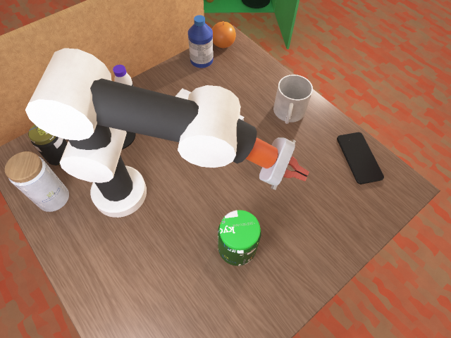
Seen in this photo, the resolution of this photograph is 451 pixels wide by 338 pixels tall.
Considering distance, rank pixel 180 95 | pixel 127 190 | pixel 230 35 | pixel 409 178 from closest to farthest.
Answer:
pixel 127 190, pixel 409 178, pixel 180 95, pixel 230 35

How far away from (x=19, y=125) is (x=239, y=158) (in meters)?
0.847

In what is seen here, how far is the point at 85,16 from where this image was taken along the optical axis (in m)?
0.970

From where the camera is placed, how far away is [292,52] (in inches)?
84.67

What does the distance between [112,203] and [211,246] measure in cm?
23.9

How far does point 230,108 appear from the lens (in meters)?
0.545

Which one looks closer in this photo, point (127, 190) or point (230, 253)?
point (230, 253)

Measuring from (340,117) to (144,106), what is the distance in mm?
613

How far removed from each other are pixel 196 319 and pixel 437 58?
225.9 centimetres

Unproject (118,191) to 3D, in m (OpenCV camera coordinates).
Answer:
(-0.230, 0.049, 0.730)

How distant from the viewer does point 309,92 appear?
0.899 meters

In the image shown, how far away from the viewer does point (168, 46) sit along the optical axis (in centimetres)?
125.4

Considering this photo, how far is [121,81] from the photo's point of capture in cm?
85.7

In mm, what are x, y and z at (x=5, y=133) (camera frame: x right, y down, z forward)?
(-683, -111, 1063)

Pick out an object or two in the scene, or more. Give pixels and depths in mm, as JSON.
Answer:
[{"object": "phone", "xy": [360, 158], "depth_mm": 863}]

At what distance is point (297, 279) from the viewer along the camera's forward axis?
71.6cm

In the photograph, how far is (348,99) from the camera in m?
1.959

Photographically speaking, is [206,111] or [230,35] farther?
[230,35]
